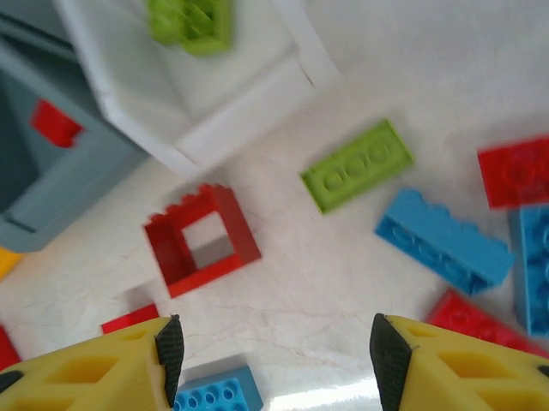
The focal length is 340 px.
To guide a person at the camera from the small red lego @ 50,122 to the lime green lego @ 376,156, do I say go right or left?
right

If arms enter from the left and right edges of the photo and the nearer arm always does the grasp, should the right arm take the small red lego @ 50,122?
no

